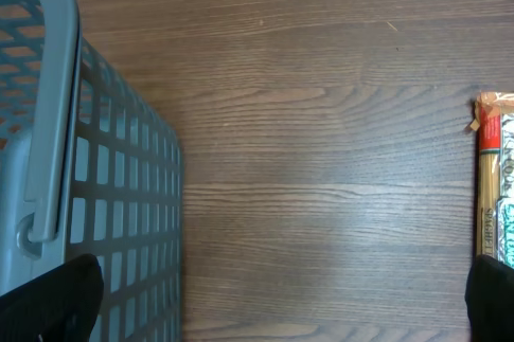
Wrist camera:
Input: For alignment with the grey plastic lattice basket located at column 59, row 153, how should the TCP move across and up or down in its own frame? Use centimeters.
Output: left: 10.1 centimetres / up: 0.2 centimetres
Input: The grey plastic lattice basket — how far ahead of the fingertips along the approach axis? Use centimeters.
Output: 7.2 centimetres
